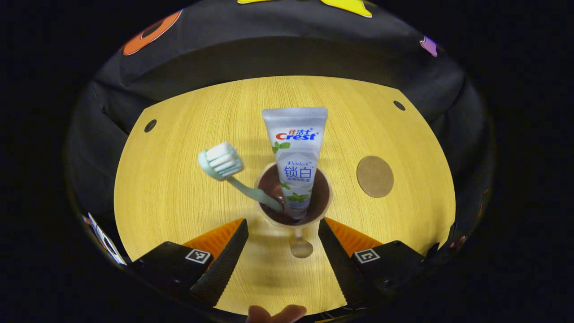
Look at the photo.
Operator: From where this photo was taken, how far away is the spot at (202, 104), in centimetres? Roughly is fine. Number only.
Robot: 35
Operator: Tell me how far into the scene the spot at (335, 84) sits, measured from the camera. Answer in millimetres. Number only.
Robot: 410
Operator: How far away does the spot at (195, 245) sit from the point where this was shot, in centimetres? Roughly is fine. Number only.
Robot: 8
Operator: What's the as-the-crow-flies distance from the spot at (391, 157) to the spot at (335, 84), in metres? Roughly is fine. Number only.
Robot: 0.34
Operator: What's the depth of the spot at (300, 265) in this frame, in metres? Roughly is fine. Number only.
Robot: 0.20
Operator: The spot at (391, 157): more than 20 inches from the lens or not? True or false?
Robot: False
